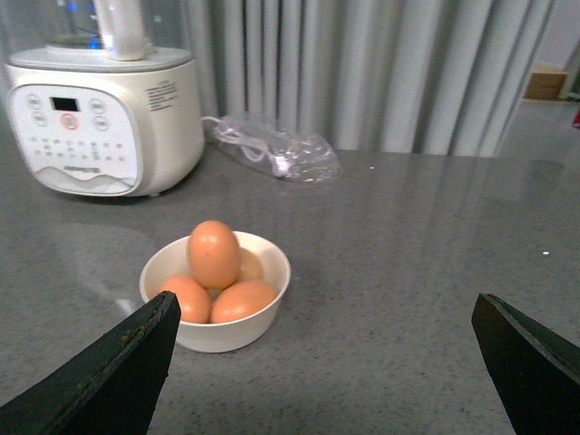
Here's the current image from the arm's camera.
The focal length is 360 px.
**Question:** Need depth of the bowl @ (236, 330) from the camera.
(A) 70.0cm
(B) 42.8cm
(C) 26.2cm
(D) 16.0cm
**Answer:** (C) 26.2cm

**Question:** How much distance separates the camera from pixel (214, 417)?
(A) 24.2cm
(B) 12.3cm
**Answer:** (A) 24.2cm

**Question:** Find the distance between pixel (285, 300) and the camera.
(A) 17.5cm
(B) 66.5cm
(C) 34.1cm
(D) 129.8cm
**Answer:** (C) 34.1cm

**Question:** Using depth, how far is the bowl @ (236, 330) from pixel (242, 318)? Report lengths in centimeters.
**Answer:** 1.0cm

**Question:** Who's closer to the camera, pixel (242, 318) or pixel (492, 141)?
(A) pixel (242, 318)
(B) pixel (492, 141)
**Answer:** (A) pixel (242, 318)

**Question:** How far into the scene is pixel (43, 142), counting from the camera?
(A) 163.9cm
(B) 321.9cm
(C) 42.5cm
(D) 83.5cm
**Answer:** (C) 42.5cm

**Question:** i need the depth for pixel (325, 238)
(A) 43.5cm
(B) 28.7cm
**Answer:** (A) 43.5cm

